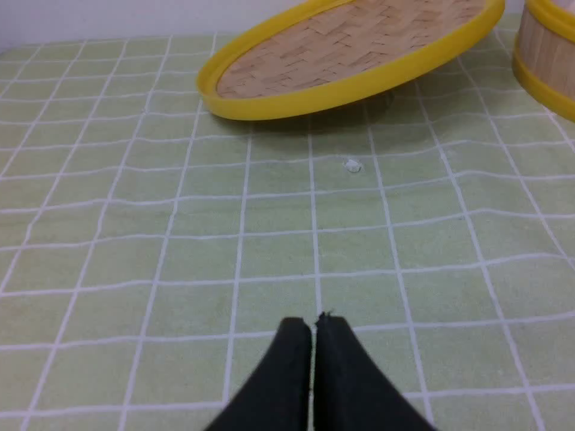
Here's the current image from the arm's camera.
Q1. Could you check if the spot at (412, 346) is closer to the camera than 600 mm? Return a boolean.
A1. True

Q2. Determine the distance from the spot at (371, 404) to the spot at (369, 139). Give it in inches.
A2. 13.9 in.

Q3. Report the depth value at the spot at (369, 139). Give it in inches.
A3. 16.4 in.

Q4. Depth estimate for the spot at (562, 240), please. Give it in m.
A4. 0.320 m.

